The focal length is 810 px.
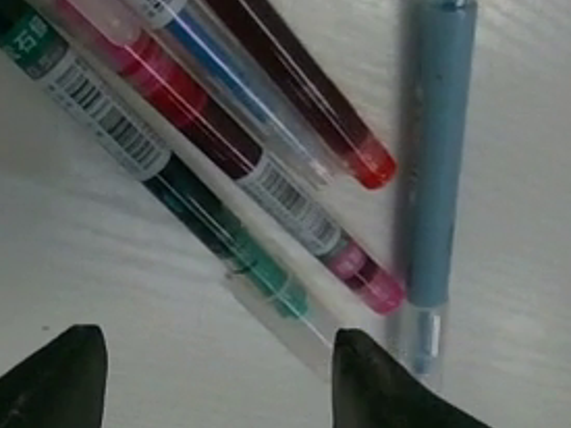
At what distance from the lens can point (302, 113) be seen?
0.560 feet

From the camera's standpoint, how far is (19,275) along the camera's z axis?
0.571 feet

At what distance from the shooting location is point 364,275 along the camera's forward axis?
196mm

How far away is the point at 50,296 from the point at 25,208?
2.3cm

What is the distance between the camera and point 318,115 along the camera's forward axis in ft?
0.56

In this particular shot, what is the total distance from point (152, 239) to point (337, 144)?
0.150 feet

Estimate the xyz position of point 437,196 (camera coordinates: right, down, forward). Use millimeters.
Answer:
(35, -4, 190)

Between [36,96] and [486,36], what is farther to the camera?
[486,36]

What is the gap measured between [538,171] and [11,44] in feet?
0.42

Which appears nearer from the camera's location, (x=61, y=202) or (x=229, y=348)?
(x=61, y=202)

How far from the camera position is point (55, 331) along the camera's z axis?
0.18m

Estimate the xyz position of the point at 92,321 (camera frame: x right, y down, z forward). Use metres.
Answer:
(-0.045, 0.025, 0.186)

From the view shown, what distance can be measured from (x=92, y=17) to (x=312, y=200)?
65 mm

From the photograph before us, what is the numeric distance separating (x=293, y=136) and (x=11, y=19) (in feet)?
0.20

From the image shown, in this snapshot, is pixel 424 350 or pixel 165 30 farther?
pixel 424 350

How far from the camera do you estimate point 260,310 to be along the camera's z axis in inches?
7.83

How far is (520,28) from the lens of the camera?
182mm

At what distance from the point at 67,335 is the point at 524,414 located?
16.5 centimetres

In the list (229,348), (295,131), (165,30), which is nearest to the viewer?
(165,30)

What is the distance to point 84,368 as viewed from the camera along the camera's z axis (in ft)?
0.42

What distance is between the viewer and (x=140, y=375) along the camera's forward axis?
0.649ft

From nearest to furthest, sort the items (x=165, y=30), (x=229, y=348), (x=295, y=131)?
(x=165, y=30)
(x=295, y=131)
(x=229, y=348)

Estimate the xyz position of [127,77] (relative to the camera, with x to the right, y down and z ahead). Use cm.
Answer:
(-3.0, -2.6, 15.4)
